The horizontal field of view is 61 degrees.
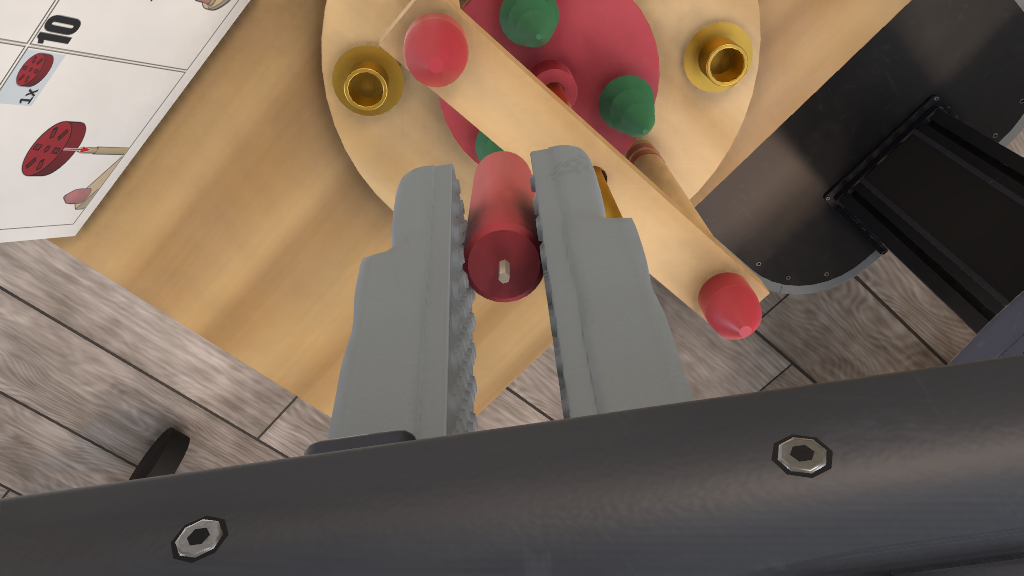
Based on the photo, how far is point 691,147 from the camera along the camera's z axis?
1.375ft

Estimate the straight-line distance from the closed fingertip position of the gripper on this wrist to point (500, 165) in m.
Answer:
0.029

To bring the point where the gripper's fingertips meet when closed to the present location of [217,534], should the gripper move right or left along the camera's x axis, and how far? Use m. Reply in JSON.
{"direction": "left", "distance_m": 0.022}

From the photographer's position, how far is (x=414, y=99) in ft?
1.305

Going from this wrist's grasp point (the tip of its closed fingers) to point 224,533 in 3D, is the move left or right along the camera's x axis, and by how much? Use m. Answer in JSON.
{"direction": "left", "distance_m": 0.022}

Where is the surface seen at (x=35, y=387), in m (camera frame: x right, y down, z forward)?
(-0.813, 0.170, 1.478)

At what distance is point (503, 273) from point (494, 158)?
6.8 cm

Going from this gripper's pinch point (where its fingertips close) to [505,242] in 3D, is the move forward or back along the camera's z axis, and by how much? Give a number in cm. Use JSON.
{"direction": "back", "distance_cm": 2.0}

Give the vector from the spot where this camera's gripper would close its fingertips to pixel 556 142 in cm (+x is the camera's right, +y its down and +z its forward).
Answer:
(1.6, -2.9, 10.3)

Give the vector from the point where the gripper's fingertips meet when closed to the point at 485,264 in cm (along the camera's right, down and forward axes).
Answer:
(-0.2, 1.2, -1.9)

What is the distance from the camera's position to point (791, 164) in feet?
3.656

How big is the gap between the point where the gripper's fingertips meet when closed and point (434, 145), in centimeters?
25.4

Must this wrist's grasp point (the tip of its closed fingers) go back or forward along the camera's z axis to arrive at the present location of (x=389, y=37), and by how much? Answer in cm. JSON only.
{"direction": "forward", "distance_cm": 8.4}

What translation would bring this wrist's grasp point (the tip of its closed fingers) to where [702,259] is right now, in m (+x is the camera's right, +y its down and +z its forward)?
(0.066, 0.006, 0.126)

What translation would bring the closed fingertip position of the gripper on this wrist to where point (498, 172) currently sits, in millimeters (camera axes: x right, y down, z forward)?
(0, -8, 19)

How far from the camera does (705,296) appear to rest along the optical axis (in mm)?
288

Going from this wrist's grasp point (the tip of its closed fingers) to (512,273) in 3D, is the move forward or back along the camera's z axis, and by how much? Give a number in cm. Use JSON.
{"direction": "back", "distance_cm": 1.9}

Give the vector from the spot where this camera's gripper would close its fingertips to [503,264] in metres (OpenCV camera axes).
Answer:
(0.001, 0.012, -0.022)
